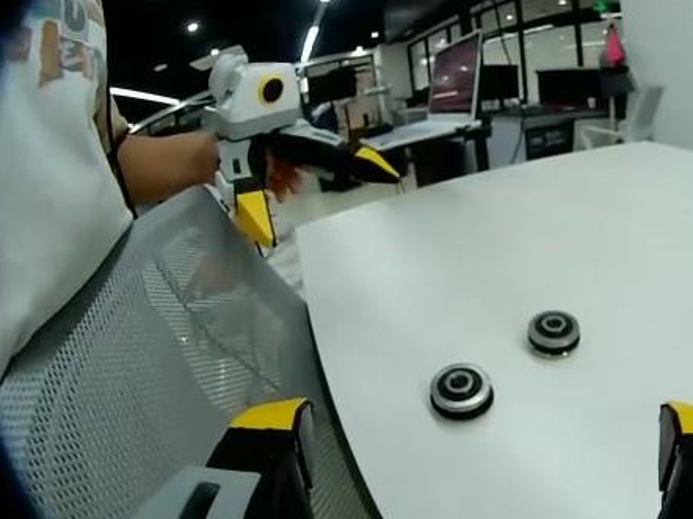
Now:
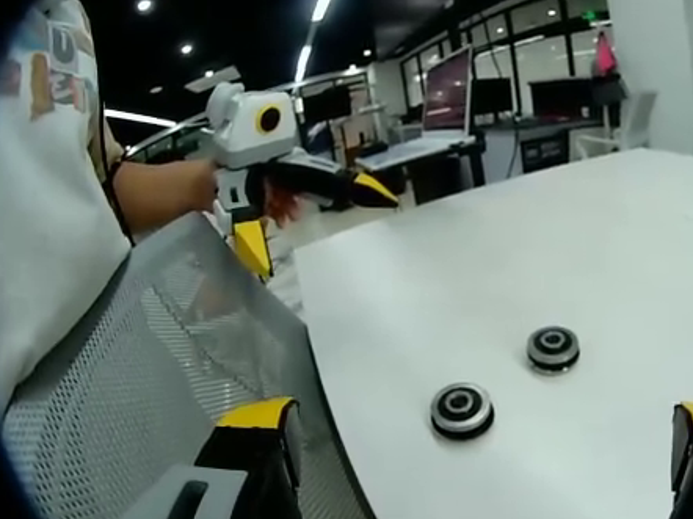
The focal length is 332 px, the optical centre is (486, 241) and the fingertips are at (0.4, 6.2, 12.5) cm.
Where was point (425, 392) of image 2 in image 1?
[425, 372]
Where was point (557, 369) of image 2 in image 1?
[557, 353]
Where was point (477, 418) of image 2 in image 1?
[476, 399]
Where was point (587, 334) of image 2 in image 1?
[587, 321]
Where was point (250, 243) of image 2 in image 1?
[252, 213]
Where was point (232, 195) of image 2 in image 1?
[235, 166]
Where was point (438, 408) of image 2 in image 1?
[437, 388]
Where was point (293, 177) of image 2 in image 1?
[296, 149]
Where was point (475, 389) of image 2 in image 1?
[476, 370]
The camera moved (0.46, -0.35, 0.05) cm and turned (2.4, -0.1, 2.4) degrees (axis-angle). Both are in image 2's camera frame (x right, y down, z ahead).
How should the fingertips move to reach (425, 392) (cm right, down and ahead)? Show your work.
Same point in image 1: (425, 372)
Lens distortion: too large to triangulate
Depth ≈ 24.2 cm
Right of the camera ≈ -4.9 cm
Down from the camera ≈ 12.0 cm
From the fingertips = (right, down, depth) − fingertips = (-4.9, 12.0, 24.2) − (0.4, 6.2, 12.5) = (-5.3, 5.8, 11.7) cm
Between the fingers? no
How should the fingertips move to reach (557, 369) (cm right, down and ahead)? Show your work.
Same point in image 1: (557, 353)
Lens distortion: small
With the camera's turn undone = (557, 353) rotated by (-2.4, 0.1, -2.4) degrees = (564, 366)
Shift in x = 564 − 557 = 7 px, too small to triangulate
Depth ≈ 24.2 cm
Right of the camera ≈ 5.5 cm
Down from the camera ≈ 10.0 cm
From the fingertips = (right, down, depth) − fingertips = (5.5, 10.0, 24.2) − (0.4, 6.2, 12.5) = (5.1, 3.8, 11.7) cm
Between the fingers? no
